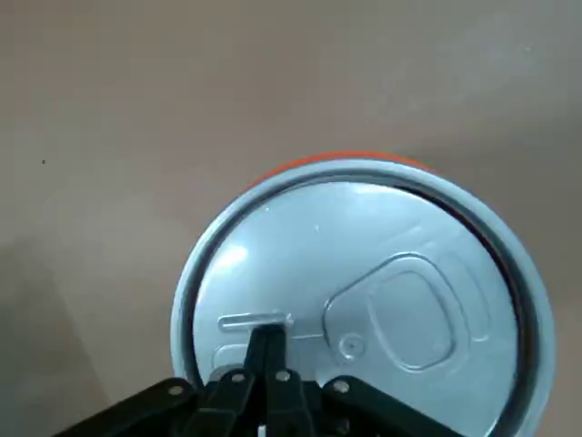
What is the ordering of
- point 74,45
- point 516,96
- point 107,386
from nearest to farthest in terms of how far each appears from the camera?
1. point 516,96
2. point 74,45
3. point 107,386

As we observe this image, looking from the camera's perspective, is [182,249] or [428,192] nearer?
[428,192]

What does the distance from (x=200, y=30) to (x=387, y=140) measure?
0.716 feet

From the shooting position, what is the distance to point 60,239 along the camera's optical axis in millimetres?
393

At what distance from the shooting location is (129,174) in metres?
0.376

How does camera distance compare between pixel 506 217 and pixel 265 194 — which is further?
pixel 506 217

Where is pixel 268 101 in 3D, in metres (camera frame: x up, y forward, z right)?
(0.118, 0.350, -0.023)

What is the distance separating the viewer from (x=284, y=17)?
1.122ft

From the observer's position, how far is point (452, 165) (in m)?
0.331

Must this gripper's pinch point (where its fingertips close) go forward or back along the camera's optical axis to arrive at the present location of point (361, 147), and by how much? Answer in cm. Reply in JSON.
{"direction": "forward", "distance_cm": 18.6}

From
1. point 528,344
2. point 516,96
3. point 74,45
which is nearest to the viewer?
point 528,344

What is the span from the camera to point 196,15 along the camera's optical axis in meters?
0.353

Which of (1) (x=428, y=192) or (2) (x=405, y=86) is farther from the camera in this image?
(2) (x=405, y=86)

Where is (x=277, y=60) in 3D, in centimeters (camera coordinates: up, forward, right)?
(15.7, 34.6, -1.4)

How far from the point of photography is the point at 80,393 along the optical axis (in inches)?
15.96

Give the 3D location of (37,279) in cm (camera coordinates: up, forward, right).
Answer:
(-6.9, 40.1, -29.2)

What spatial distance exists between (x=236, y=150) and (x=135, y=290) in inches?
7.50

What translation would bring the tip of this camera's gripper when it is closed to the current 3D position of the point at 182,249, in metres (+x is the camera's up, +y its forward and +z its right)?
(0.023, 0.218, -0.108)

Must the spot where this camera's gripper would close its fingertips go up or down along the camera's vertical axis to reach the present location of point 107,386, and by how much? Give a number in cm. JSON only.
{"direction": "down", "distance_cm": 13.6}

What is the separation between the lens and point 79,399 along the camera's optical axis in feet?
1.333

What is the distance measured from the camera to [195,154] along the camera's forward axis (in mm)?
364

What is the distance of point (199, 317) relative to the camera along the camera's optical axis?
15.8 centimetres

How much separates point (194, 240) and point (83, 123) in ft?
0.579

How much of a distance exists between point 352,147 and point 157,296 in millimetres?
259

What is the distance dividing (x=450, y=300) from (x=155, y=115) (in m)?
0.336

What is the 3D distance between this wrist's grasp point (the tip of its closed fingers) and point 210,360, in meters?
0.029

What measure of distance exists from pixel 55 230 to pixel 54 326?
0.111 meters
